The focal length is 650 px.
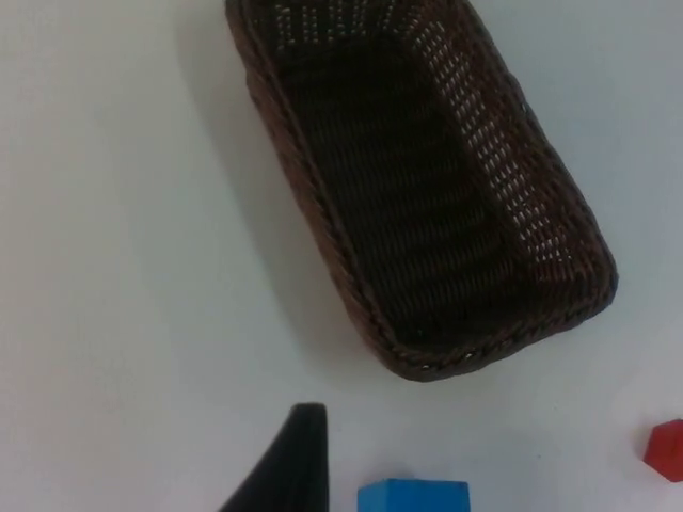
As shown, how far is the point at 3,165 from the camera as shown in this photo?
1.339ft

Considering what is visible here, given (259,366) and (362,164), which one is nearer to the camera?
(259,366)

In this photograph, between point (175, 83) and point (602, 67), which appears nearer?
point (175, 83)

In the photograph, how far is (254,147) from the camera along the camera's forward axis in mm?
470

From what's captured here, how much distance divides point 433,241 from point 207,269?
0.530ft

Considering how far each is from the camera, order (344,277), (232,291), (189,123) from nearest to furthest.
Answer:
(344,277) → (232,291) → (189,123)

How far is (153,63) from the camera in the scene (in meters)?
0.473

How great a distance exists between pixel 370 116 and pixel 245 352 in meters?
0.213

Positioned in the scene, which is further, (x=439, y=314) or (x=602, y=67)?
(x=602, y=67)

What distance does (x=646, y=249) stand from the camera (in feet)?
1.791

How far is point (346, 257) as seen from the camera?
37.9 cm

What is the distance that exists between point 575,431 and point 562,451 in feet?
0.062

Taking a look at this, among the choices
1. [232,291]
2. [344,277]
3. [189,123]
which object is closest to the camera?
[344,277]

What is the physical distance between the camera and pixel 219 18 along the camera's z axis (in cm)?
50.9

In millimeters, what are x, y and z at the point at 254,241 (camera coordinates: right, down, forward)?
(-61, -18, 439)

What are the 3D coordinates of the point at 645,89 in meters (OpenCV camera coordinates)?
(0.287, -0.171, 0.633)

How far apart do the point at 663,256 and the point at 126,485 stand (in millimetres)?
446

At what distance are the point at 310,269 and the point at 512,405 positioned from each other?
167 mm

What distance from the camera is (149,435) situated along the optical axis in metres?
0.370

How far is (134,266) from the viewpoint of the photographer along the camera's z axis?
408 mm

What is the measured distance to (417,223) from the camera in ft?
1.564

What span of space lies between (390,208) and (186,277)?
15.5 centimetres

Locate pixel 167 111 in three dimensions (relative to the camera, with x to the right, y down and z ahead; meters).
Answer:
(-0.125, -0.109, 0.460)
